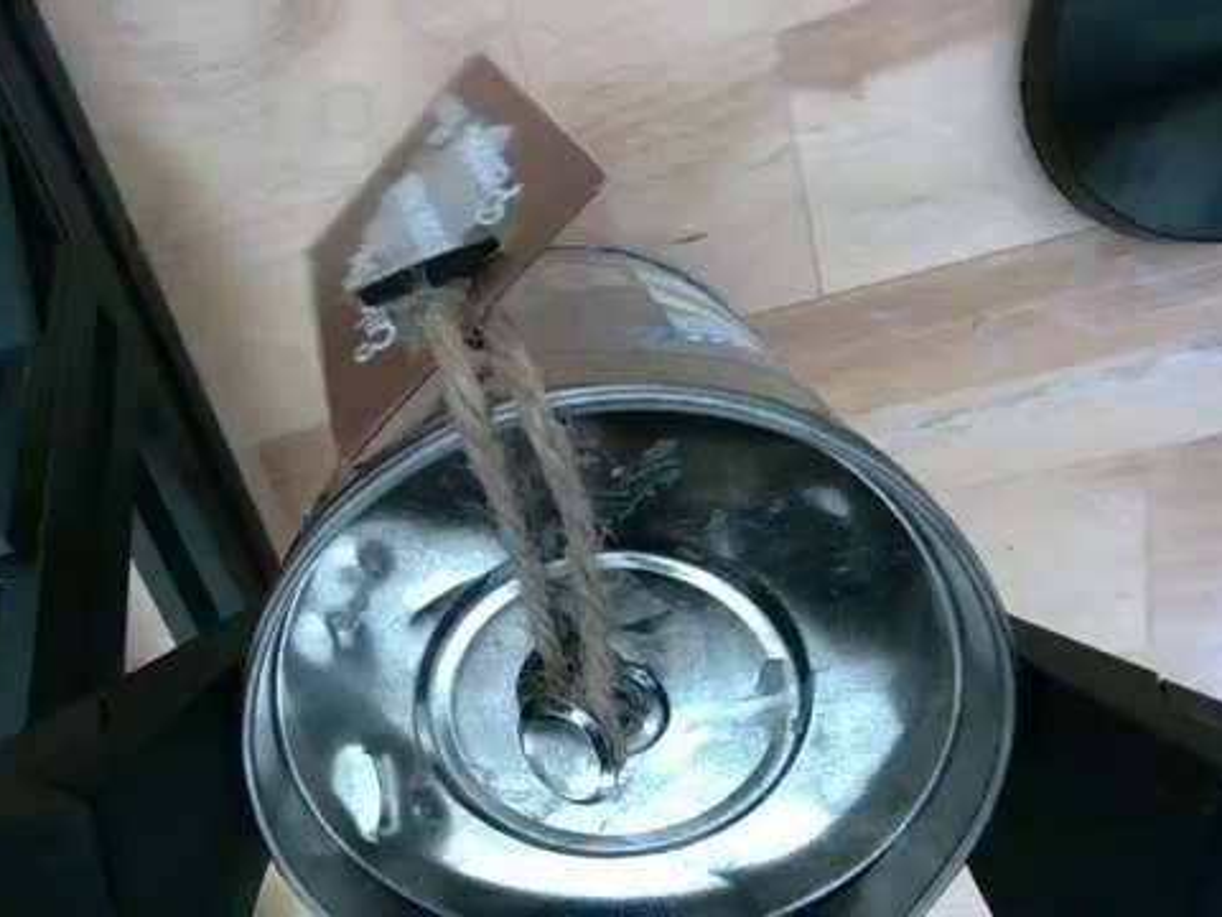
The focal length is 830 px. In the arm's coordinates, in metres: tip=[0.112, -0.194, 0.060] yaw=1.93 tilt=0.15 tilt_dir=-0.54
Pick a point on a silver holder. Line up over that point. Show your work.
Silver holder: at (630, 676)
Spot straight below the gripper: (586, 611)
Gap right in the image ~ 0.005 m
Gap up in the image ~ 0.013 m, after correcting for the viewing angle (in raw pixels, the point is below the landing spot)
Image right, in the arm's axes = (cos(yaw), sin(yaw)) = (cos(1.93), sin(1.93)) = (-0.352, 0.936)
Image up, in the arm's axes = (-sin(yaw), cos(yaw)) = (-0.936, -0.352)
Move = gap right * image right + gap up * image up = 0.005 * (-0.352, 0.936) + 0.013 * (-0.936, -0.352) = (-0.014, 0.000) m
Target = tip + move = (0.112, -0.194) + (-0.014, 0.000) = (0.098, -0.194) m
Distance to move = sqrt((-0.014)**2 + 0.000**2) = 0.014 m
Lined up before moving (within 0.02 m)? 0.014 < 0.02, so yes
